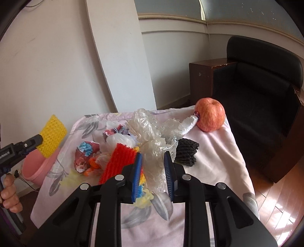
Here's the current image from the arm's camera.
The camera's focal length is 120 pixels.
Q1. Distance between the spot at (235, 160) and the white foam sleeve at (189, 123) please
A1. 133 mm or so.

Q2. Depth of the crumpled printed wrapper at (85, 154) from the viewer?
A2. Approximately 245 mm.

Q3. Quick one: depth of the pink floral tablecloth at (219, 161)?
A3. The camera is 202 mm from the pink floral tablecloth at (219, 161).

